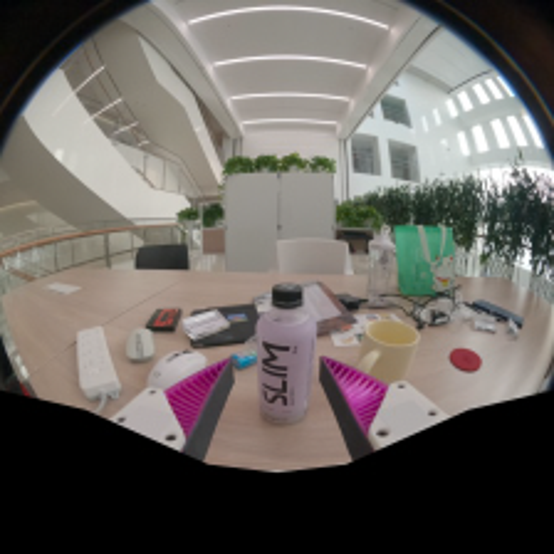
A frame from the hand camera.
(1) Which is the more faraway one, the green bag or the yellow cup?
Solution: the green bag
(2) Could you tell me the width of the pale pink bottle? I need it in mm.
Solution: 58 mm
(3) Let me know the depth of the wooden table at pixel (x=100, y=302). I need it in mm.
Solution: 575 mm
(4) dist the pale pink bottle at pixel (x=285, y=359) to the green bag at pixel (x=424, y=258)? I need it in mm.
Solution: 696 mm
